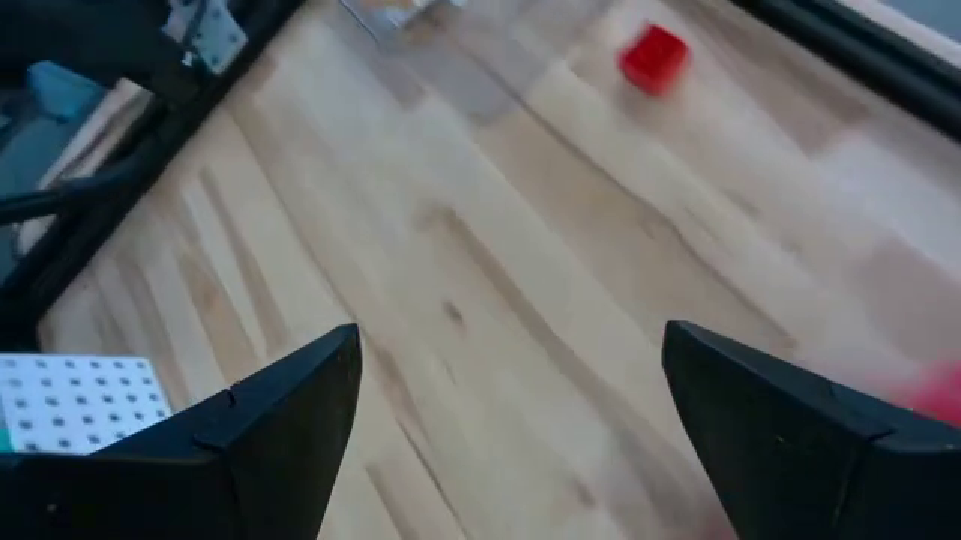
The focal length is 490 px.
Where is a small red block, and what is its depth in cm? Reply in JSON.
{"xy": [652, 60], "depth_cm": 30.6}
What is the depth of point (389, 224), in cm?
39.5
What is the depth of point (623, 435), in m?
0.291
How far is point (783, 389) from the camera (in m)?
0.072
